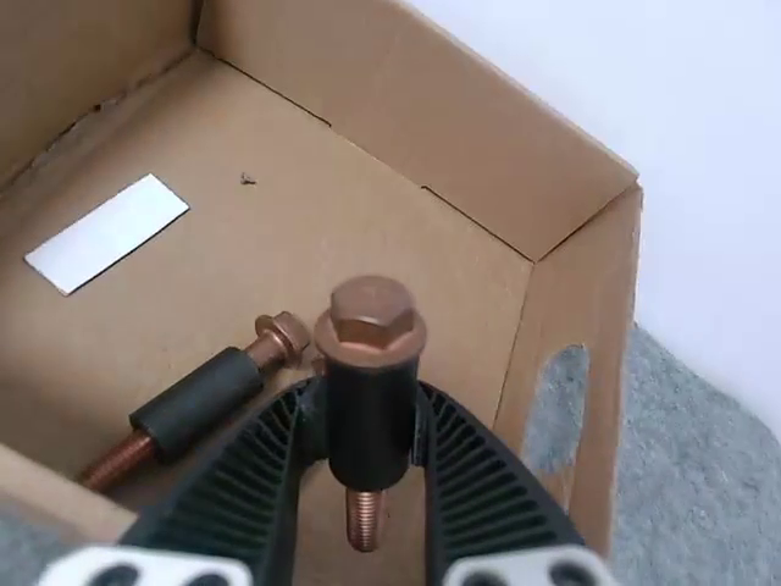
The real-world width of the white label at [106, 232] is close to 1.8 cm.
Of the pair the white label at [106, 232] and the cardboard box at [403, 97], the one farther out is the cardboard box.
